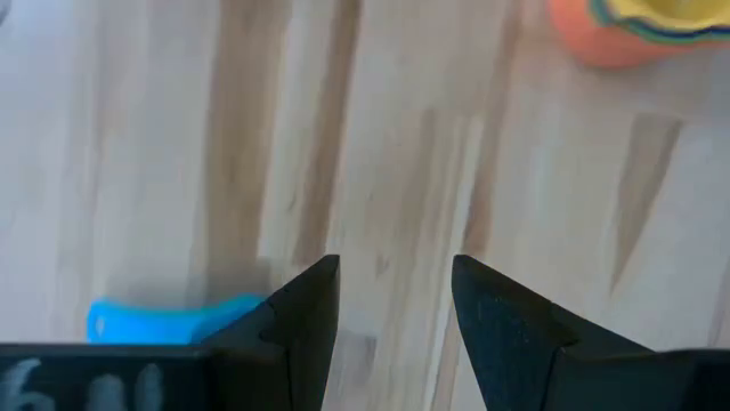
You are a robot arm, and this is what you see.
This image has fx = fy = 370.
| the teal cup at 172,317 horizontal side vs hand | left |
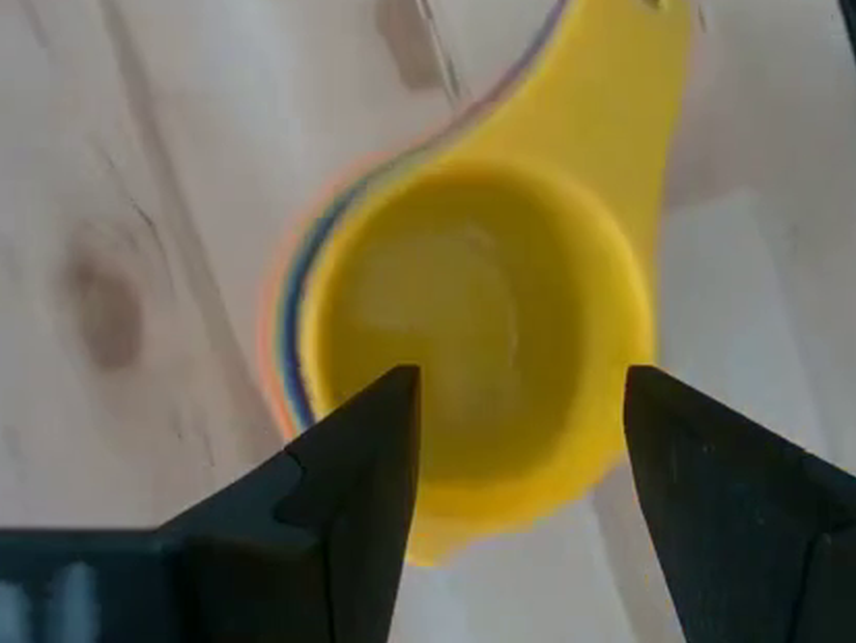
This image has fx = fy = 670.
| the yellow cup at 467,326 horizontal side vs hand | left |
